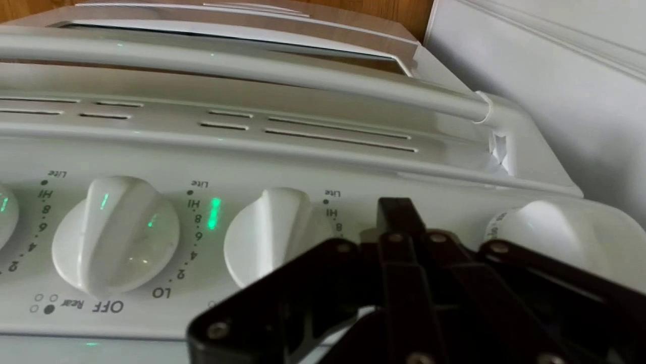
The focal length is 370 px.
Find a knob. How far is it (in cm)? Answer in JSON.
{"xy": [267, 228], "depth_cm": 15.5}
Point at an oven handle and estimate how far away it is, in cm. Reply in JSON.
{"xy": [242, 68], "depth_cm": 22.0}
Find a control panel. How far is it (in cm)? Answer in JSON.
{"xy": [151, 157], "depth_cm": 20.4}
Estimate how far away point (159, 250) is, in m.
0.161
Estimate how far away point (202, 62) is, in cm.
21.7
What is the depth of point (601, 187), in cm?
36.4
